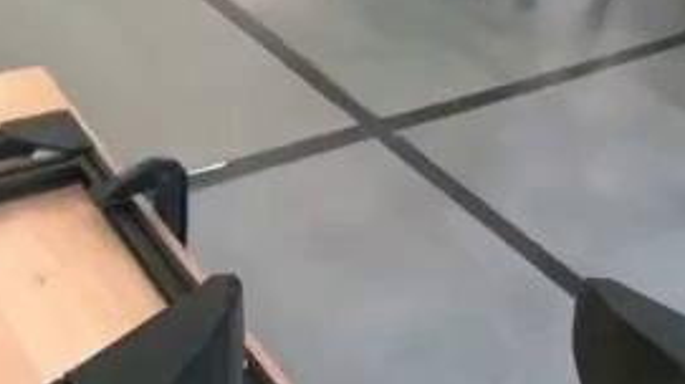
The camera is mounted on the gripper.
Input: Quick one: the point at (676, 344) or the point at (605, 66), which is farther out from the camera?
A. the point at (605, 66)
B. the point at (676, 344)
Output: A
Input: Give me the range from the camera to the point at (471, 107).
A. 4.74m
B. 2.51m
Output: B
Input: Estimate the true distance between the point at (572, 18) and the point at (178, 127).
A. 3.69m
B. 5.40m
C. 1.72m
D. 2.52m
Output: C
